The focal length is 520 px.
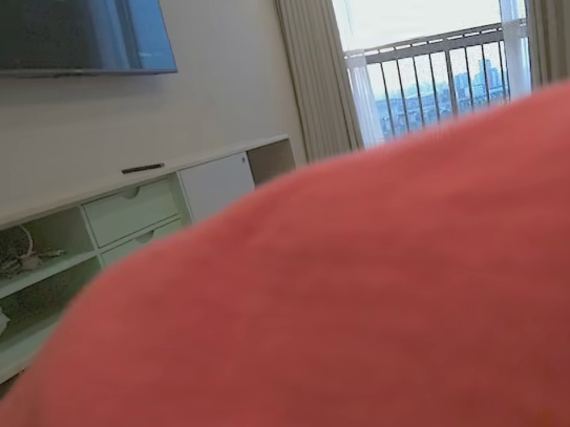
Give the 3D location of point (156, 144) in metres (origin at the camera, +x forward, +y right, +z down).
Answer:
(2.421, -0.521, -0.293)

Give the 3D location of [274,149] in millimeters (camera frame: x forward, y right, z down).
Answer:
(2669, -42, -314)

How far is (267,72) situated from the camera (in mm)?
3415

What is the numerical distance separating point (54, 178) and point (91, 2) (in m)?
0.637

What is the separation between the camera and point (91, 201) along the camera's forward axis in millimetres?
1653

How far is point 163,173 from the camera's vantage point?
1876mm

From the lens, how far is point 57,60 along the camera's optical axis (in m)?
1.886

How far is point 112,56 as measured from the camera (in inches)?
83.20

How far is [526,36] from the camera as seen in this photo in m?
3.133

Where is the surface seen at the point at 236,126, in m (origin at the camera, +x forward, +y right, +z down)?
(3.013, -0.248, -0.475)

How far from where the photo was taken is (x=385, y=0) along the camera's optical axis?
349.1 centimetres

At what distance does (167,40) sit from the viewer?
2399mm

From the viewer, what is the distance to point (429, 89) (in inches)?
139.41

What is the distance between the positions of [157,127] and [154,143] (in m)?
0.074

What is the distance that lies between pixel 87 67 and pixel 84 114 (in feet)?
0.575

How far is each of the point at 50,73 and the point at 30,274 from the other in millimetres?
707
